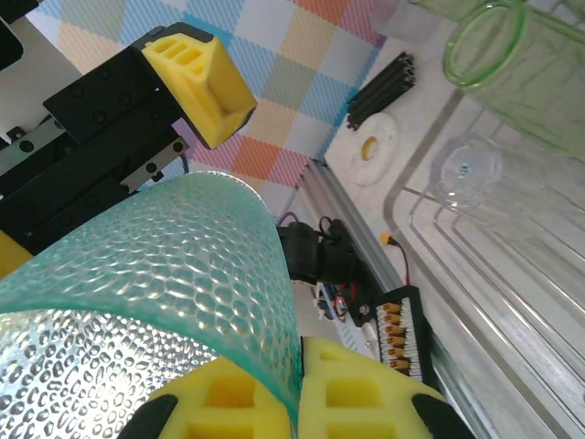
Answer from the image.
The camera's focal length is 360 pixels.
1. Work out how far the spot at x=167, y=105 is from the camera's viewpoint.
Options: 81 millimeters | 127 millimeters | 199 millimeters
199 millimeters
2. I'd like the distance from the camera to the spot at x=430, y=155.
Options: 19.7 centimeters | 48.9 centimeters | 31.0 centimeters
48.9 centimeters
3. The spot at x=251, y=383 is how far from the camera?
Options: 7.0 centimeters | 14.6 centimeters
7.0 centimeters
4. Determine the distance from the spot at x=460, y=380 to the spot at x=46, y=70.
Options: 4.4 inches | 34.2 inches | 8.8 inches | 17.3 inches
17.3 inches
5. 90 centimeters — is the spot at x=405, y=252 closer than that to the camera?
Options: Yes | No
Yes
